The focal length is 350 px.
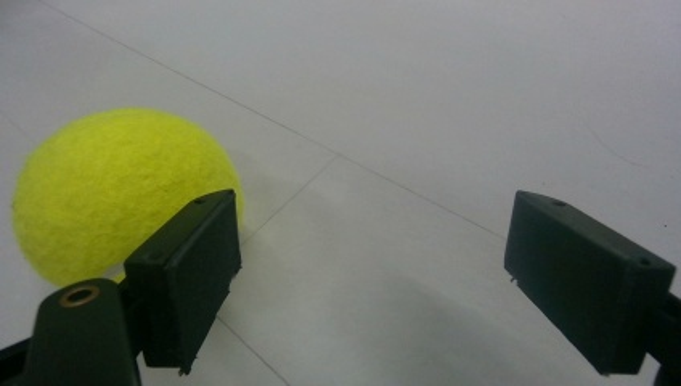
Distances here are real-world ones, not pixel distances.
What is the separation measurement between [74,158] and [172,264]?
0.06 meters

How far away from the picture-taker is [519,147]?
176 millimetres

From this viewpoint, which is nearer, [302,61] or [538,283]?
[538,283]

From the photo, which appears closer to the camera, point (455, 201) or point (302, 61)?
point (455, 201)

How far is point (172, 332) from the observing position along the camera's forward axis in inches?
2.56

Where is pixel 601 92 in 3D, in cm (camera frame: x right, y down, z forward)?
(15.2, -5.8, 20.2)

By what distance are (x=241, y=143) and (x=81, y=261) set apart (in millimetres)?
108

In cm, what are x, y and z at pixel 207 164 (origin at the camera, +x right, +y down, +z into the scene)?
(-4.2, -0.9, 11.0)

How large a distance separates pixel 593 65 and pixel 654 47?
5.1 centimetres

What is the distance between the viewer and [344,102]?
0.676ft

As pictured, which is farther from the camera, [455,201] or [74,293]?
[455,201]

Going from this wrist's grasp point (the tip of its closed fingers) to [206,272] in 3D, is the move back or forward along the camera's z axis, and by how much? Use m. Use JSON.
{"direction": "back", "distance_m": 0.037}

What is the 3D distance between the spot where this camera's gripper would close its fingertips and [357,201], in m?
0.05

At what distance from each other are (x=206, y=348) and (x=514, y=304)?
4.36 inches

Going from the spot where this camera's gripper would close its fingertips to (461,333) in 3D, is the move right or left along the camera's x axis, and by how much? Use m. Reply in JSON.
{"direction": "right", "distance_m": 0.033}

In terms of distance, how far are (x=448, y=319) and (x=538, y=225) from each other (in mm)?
59

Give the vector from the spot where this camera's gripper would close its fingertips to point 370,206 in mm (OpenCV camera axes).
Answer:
(5, 0, 45)

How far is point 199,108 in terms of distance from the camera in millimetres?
211

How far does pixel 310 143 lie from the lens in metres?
0.18

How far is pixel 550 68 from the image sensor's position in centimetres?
21.9

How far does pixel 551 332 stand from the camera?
0.12 meters

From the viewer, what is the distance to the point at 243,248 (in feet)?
0.48

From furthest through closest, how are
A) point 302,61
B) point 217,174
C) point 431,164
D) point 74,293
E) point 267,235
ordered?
point 302,61 → point 431,164 → point 267,235 → point 217,174 → point 74,293

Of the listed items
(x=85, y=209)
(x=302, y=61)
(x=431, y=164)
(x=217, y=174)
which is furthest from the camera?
(x=302, y=61)

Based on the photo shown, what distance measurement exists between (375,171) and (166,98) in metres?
0.14

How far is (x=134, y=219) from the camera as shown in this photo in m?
0.09

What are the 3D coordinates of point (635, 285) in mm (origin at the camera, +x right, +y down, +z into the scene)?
(50, 16, 59)
